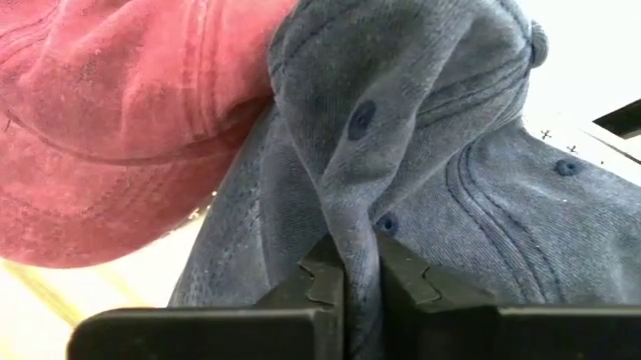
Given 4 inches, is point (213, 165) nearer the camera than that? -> no
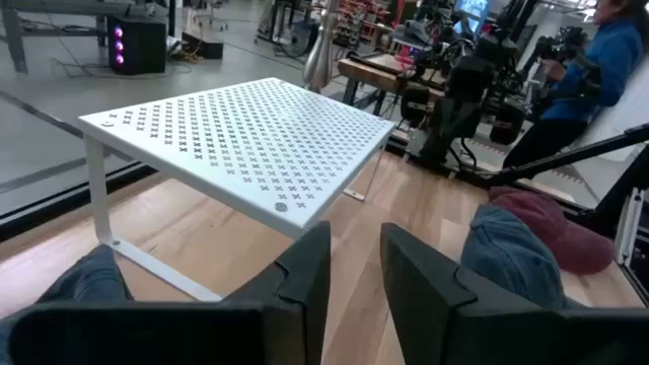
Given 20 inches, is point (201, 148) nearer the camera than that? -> yes
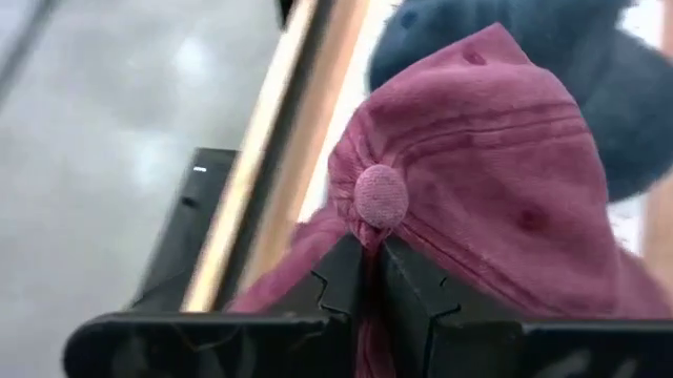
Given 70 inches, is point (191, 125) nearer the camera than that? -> yes
